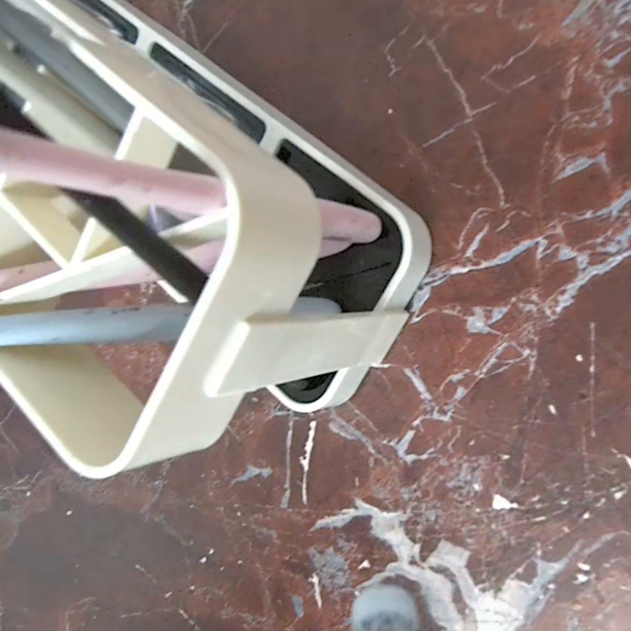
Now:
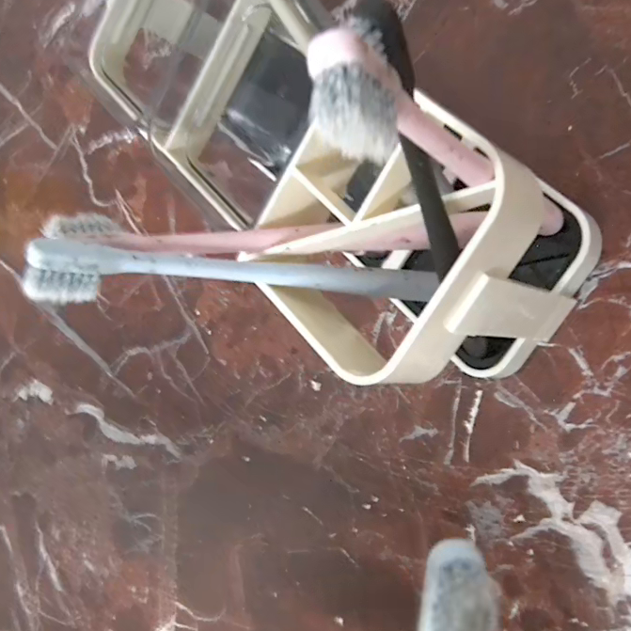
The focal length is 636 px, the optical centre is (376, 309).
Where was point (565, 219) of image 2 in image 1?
[383, 223]
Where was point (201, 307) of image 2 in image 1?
hidden
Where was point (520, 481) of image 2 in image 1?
[363, 523]
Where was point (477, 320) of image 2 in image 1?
[250, 370]
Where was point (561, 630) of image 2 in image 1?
out of view
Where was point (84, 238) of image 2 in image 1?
out of view
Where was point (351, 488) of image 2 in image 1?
[184, 540]
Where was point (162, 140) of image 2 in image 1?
out of view
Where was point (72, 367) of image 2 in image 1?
out of view
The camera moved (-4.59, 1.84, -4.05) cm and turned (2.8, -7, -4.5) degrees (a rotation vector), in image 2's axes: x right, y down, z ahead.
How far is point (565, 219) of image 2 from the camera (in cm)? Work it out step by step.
In image 1: (383, 223)
Lens distortion: small
Without the rotation = (383, 223) rotated by (-2.8, 7, 4.5) degrees = (466, 258)
Disparity in x = 466 - 565 = -99 px
Pixels from centre = 466 - 376 = 90 px
Depth = (focal length × move right - pixels from centre × move ahead) / disparity = (636 × (-4.59) - 90 × (-4.05)) / (-99) = (-2919.24 - (-364.5)) / (-99) = -2554.74 / (-99) = 25.8 cm
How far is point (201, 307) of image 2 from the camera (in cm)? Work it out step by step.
In image 1: hidden, so can't triangulate
Depth by eye ≈ 39.8 cm
